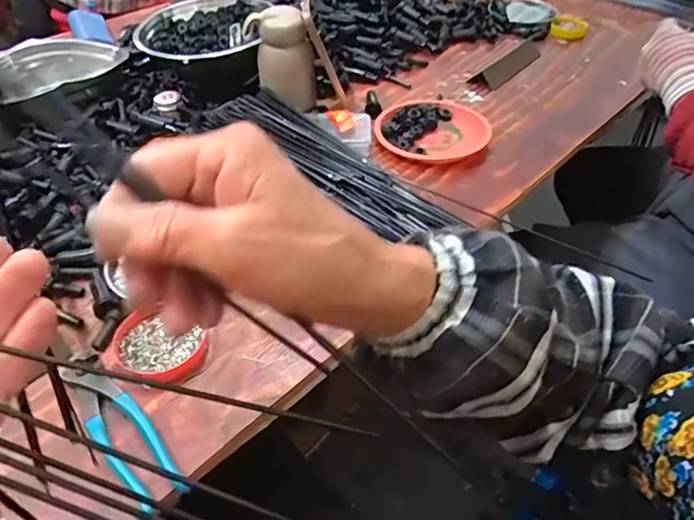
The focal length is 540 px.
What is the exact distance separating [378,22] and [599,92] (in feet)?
1.43

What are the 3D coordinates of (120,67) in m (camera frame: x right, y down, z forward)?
(-0.364, -0.310, 0.871)

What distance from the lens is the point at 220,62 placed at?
81.3 centimetres

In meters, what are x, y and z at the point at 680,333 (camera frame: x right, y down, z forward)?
(0.184, 0.041, 0.298)

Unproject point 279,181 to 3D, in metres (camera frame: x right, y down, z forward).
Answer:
(-0.026, -0.030, 0.209)

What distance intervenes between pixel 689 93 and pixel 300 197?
2.094 ft

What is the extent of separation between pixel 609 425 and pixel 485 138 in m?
0.53

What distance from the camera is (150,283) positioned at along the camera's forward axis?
8.87 inches

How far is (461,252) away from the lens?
26.0cm

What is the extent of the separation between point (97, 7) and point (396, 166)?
62.29 inches

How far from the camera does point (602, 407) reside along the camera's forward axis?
280 mm

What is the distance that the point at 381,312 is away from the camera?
236mm

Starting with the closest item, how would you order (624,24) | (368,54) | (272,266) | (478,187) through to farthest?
(272,266), (478,187), (368,54), (624,24)

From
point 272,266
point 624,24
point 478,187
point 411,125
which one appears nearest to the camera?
point 272,266

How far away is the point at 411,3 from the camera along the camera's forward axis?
102.9 cm

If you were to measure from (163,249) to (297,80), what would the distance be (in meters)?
0.61

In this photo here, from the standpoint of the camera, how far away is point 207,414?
0.45 metres

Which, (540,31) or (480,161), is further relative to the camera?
(540,31)

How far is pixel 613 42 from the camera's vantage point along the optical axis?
3.269 ft

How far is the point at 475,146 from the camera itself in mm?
711

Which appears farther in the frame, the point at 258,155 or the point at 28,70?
the point at 28,70

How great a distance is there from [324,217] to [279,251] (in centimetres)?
2.4
